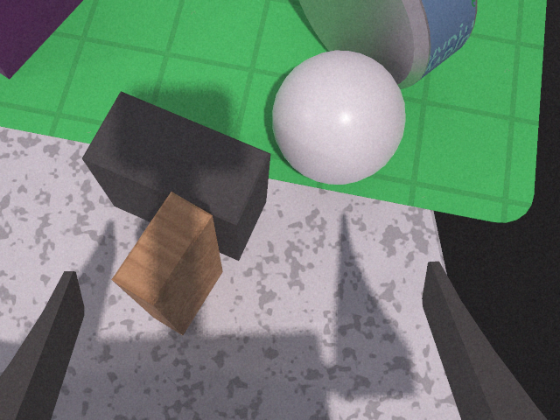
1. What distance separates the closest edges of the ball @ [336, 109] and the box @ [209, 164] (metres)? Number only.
0.013
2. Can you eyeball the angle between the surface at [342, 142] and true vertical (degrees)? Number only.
43
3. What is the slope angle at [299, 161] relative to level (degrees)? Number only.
83
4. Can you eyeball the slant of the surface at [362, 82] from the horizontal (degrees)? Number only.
11
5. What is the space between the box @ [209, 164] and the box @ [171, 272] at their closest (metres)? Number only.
0.005
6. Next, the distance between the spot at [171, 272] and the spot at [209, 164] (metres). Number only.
0.054
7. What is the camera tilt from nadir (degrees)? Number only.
18
